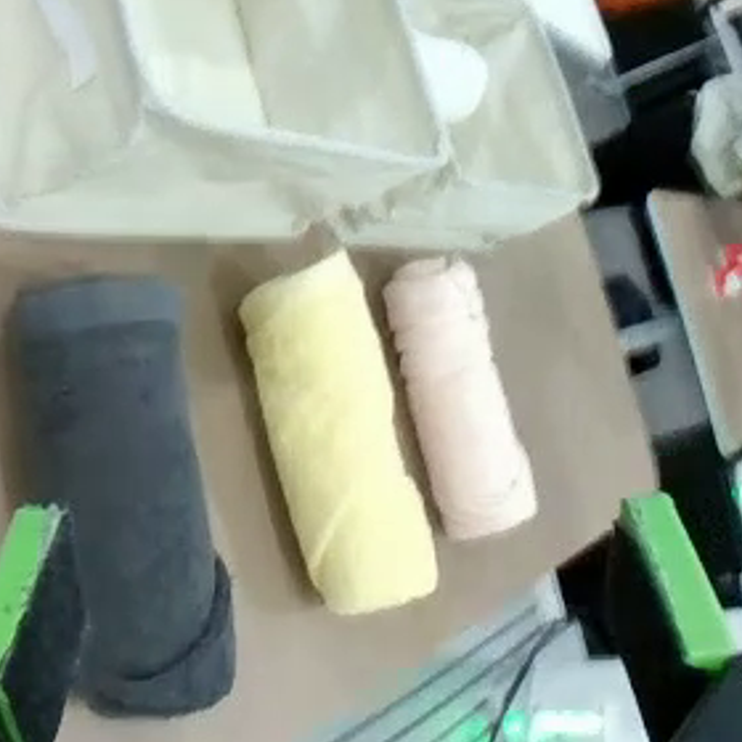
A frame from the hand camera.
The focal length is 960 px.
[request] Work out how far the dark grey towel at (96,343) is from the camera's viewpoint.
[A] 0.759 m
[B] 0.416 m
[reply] B
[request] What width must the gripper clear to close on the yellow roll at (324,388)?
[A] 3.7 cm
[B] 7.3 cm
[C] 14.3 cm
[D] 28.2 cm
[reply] B
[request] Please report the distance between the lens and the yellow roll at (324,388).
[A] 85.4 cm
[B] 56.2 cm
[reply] B
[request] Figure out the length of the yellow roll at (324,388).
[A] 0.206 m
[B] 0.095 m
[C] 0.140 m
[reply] A
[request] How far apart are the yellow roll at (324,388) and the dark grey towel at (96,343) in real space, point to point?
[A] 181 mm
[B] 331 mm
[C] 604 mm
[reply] A
